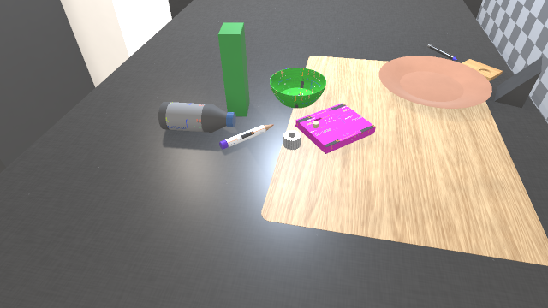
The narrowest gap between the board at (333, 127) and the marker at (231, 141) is 0.04 m.
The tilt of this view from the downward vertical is 49°.
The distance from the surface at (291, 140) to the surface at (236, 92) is 0.16 m.
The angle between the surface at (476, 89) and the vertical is 71°.
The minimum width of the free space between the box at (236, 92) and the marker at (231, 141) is 0.06 m.
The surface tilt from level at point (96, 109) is 0°.
